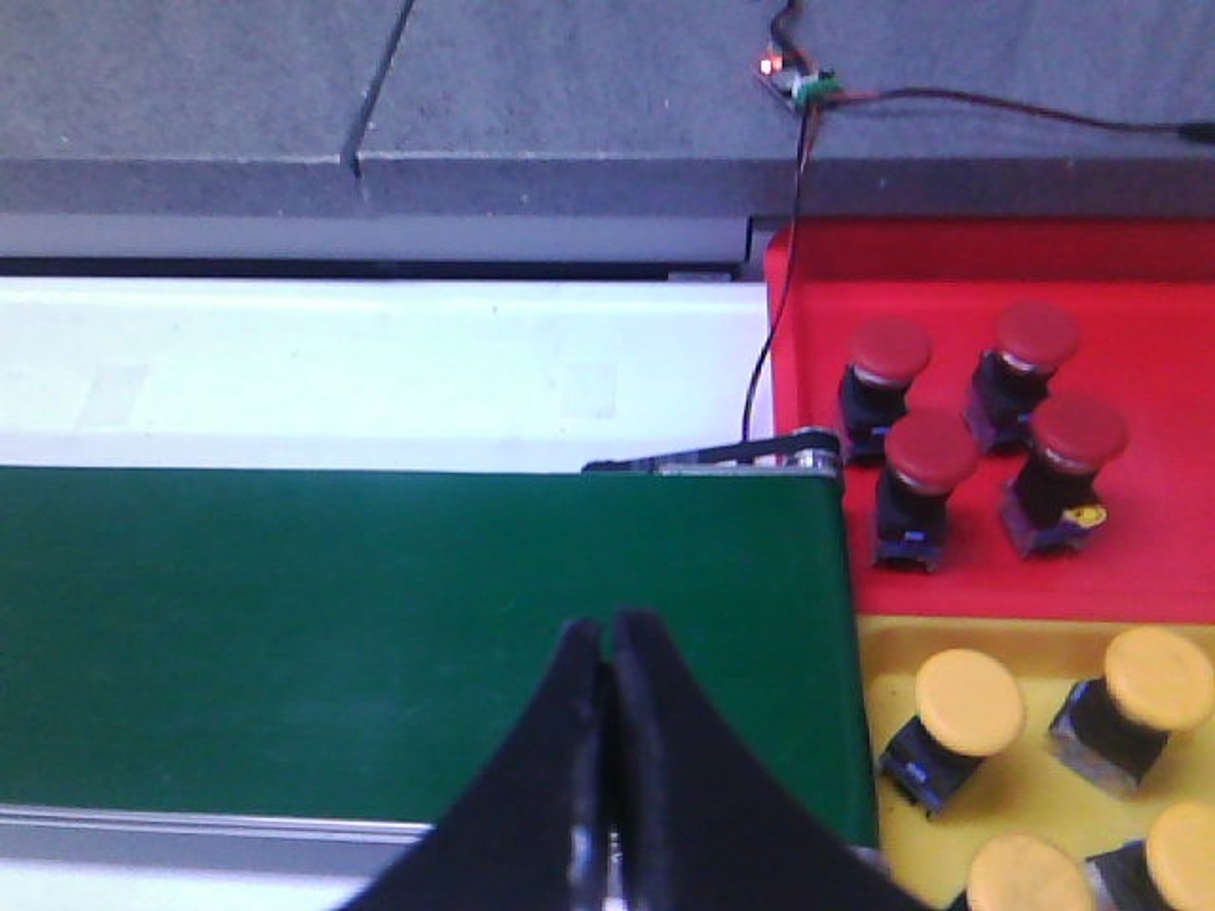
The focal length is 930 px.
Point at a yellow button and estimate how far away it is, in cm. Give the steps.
Location: (969, 697)
Endpoints: (934, 736), (1002, 668)
Size in the image = √((1002 − 934)² + (736 − 668)²) = 96 px
Real size ≈ 3.6 cm
Depth = focal length × real size / size in the image = 930 × 3.6 / 96 = 34.9 cm
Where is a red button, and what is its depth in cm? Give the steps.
Location: (931, 446)
Endpoints: (902, 419), (963, 479)
Size in the image = √((963 − 902)² + (479 − 419)²) = 86 px
Real size ≈ 3.5 cm
Depth = focal length × real size / size in the image = 930 × 3.5 / 86 = 37.8 cm
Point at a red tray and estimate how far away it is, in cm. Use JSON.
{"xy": [1132, 279], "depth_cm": 54.6}
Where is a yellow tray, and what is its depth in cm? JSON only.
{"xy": [1022, 788], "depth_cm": 38.0}
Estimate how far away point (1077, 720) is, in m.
0.366
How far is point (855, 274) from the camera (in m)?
0.561
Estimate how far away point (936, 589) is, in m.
0.405
